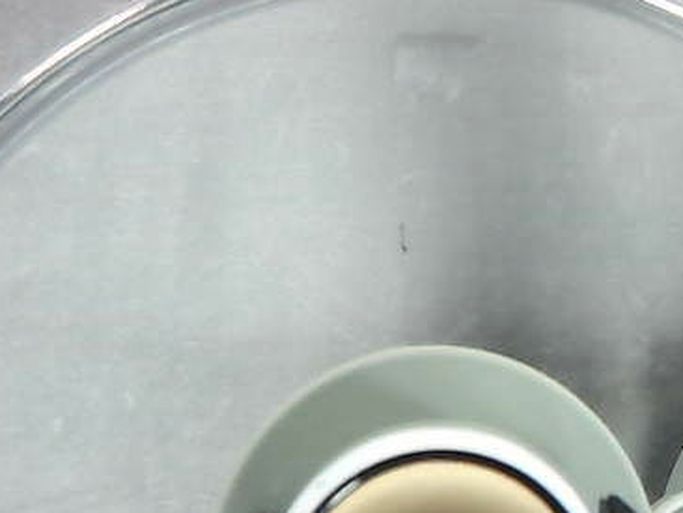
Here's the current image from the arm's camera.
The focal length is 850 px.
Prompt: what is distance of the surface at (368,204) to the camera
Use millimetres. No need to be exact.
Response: 450

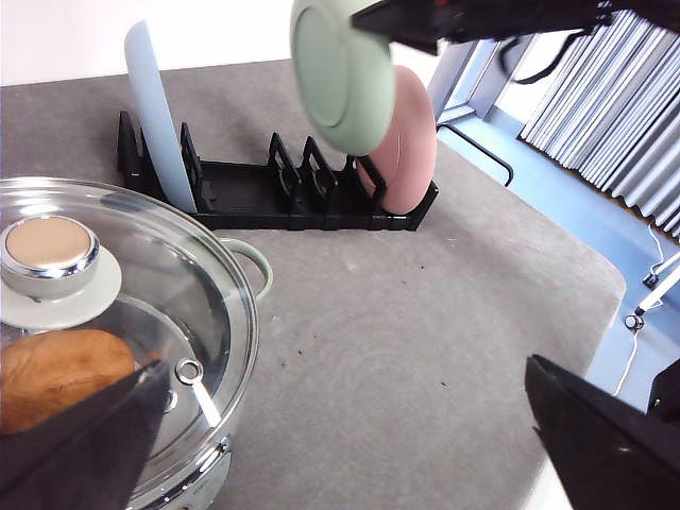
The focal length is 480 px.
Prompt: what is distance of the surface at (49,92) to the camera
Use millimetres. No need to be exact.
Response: 664

